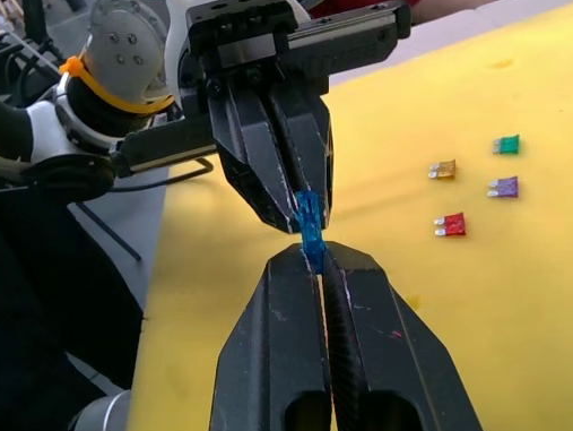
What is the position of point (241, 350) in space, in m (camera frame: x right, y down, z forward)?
(-0.007, 0.020, 0.067)

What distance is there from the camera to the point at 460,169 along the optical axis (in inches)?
13.31

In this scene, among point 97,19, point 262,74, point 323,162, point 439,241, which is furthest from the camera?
point 439,241

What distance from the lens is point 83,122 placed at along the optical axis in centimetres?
29.7

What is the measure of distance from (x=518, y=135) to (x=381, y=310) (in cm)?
32.5

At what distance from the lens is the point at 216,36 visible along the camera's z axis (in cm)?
14.8

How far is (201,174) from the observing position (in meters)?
0.44

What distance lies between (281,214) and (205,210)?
0.966 ft

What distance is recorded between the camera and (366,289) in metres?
0.07

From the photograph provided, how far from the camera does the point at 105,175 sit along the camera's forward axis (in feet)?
1.07

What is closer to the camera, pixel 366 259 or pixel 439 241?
pixel 366 259

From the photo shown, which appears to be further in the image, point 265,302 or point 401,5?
point 401,5

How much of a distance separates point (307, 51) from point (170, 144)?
0.06 metres

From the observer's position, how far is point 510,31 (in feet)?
1.55

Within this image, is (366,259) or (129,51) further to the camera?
(129,51)

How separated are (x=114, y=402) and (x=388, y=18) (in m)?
0.40

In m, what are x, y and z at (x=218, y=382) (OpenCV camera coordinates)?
(-0.010, 0.024, 0.064)

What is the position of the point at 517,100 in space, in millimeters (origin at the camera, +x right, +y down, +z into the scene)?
(195, -97, 380)

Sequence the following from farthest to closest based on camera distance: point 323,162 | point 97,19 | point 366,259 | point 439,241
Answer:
point 439,241
point 97,19
point 323,162
point 366,259

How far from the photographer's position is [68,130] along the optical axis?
0.31 metres

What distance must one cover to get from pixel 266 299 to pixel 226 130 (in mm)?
76

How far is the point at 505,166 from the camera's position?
12.85 inches

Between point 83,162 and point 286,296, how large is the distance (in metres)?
0.28
